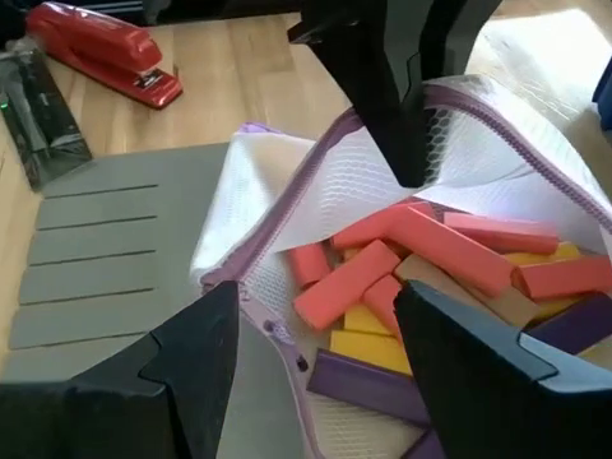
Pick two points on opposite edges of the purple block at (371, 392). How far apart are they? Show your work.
Real size ≈ 2.4 cm
Edges: (367, 407), (379, 367)
Size in the image = √((379 − 367)² + (407 − 367)²) = 42 px
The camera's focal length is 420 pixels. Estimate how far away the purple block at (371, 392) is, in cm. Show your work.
Depth = focal length × real size ÷ size in the image = 420 × 2.4 ÷ 42 = 24.0 cm
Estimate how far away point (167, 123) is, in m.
0.388
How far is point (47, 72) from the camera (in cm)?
41.0
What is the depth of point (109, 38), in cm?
37.4
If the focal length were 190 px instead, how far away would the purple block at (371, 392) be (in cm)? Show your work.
Depth = focal length × real size ÷ size in the image = 190 × 2.4 ÷ 42 = 10.9 cm
